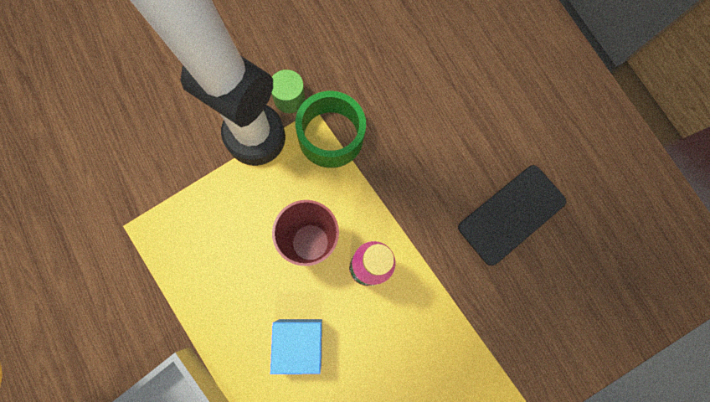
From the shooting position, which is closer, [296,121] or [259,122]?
[259,122]

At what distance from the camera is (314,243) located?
1.772ft

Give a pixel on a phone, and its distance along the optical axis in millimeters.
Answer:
(511, 215), 559 millimeters

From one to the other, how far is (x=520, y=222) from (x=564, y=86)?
233 mm

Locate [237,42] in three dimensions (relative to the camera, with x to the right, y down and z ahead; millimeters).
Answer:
(-177, -239, 605)

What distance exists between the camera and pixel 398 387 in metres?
0.509

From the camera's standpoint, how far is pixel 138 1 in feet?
0.839

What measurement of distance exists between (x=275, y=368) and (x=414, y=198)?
281mm

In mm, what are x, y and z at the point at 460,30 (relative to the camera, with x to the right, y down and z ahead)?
(164, -267, 629)

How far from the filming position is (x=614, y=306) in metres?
0.547

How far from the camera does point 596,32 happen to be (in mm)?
1697

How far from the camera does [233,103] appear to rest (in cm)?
39.2

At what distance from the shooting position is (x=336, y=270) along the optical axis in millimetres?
537

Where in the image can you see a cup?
(305, 233)

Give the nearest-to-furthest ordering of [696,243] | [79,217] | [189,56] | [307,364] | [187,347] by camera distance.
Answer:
1. [189,56]
2. [307,364]
3. [187,347]
4. [79,217]
5. [696,243]

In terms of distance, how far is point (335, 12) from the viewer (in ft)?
2.050

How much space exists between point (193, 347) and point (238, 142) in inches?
10.57

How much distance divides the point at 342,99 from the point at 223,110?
0.606 ft

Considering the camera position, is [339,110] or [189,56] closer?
[189,56]

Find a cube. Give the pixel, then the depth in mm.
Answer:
[296, 347], 461 mm
